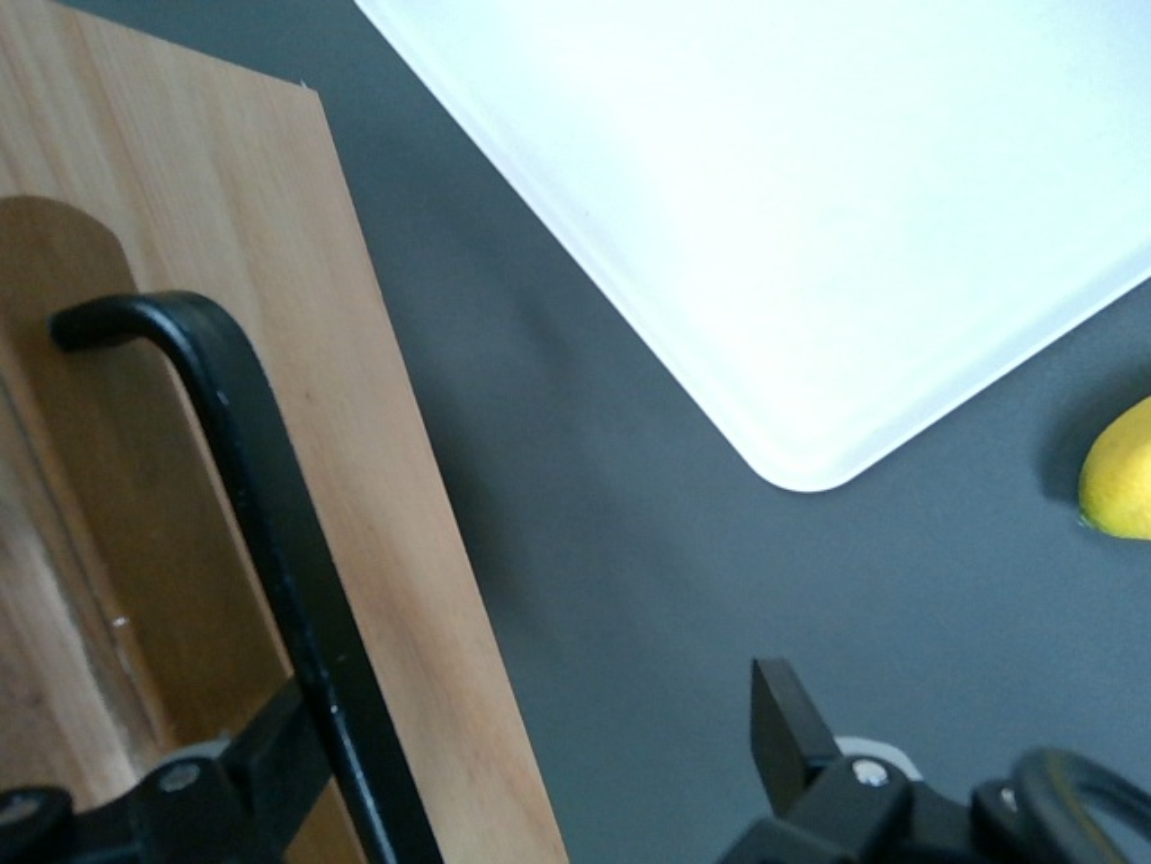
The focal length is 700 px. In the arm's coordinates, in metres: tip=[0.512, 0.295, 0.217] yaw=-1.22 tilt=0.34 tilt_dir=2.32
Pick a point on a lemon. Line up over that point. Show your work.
Lemon: at (1126, 472)
Spot straight below the gripper: (704, 421)
Gap right in the picture ≈ 0.179 m
Gap up in the picture ≈ -0.003 m
Picture right, in the arm's axes = (cos(yaw), sin(yaw)) = (cos(-1.22), sin(-1.22)) = (0.344, -0.939)
Picture up, in the arm's axes = (-sin(yaw), cos(yaw)) = (0.939, 0.344)
Move = gap right · picture right + gap up · picture up = 0.179 · (0.344, -0.939) + (-0.003) · (0.939, 0.344) = (0.059, -0.169) m
Goal = tip + move = (0.512, 0.295) + (0.059, -0.169) = (0.571, 0.126) m
Distance to move = √(0.059² + (-0.169)²) = 0.179 m
Lined up before the move (within 0.02 m)? 0.179 ≥ 0.02, so no
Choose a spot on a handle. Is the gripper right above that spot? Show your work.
Handle: at (268, 521)
Spot straight below the gripper: (704, 421)
Gap right in the picture ≈ -0.030 m
Gap up in the picture ≈ 0.049 m, ignoring height (the point only appears below the landing spot because of the viewpoint)
Picture right, in the arm's axes = (cos(yaw), sin(yaw)) = (cos(-1.22), sin(-1.22)) = (0.344, -0.939)
Picture up, in the arm's axes = (-sin(yaw), cos(yaw)) = (0.939, 0.344)
Move = gap right · picture right + gap up · picture up = -0.030 · (0.344, -0.939) + 0.049 · (0.939, 0.344) = (0.036, 0.045) m
Goal = tip + move = (0.512, 0.295) + (0.036, 0.045) = (0.548, 0.340) m
Distance to move = √(0.036² + 0.045²) = 0.058 m
Lined up (within 0.02 m)? 0.058 ≥ 0.02, so no
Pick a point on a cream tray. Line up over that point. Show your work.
Cream tray: at (808, 180)
Spot straight below the gripper: (704, 421)
Gap right in the picture ≈ 0.047 m
Gap up in the picture ≈ 0.119 m
Picture right, in the arm's axes = (cos(yaw), sin(yaw)) = (cos(-1.22), sin(-1.22)) = (0.344, -0.939)
Picture up, in the arm's axes = (-sin(yaw), cos(yaw)) = (0.939, 0.344)
Move = gap right · picture right + gap up · picture up = 0.047 · (0.344, -0.939) + 0.119 · (0.939, 0.344) = (0.128, -0.003) m
Goal = tip + move = (0.512, 0.295) + (0.128, -0.003) = (0.640, 0.292) m
Distance to move = √(0.128² + (-0.003)²) = 0.128 m
Lined up before the move (within 0.02 m)? 0.128 ≥ 0.02, so no
